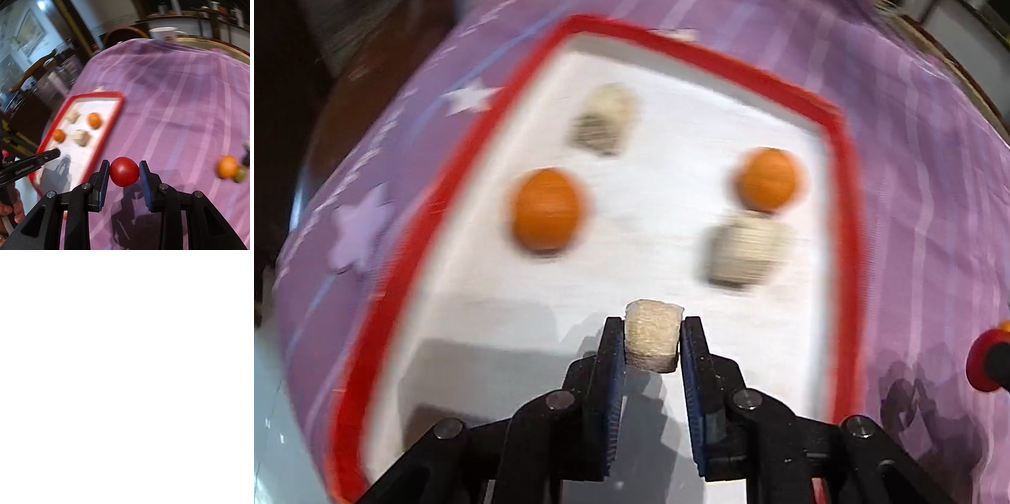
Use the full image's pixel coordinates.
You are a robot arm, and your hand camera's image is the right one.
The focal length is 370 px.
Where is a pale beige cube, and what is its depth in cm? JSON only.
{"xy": [652, 341], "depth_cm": 11.0}
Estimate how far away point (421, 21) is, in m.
0.29
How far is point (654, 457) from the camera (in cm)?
14.1
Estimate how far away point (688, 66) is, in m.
0.24
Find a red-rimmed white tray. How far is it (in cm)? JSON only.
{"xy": [842, 164], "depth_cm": 21.5}
